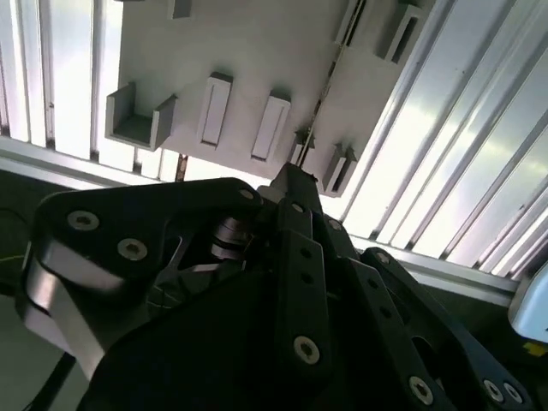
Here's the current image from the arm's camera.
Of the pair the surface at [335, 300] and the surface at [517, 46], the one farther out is the surface at [517, 46].
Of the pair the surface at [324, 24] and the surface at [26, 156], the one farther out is the surface at [26, 156].
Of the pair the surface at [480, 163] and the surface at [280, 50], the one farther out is the surface at [480, 163].
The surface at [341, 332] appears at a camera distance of 8.5 centimetres.
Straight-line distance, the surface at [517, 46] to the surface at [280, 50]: 17.6 centimetres.
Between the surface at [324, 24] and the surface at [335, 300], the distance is 21.1 centimetres.
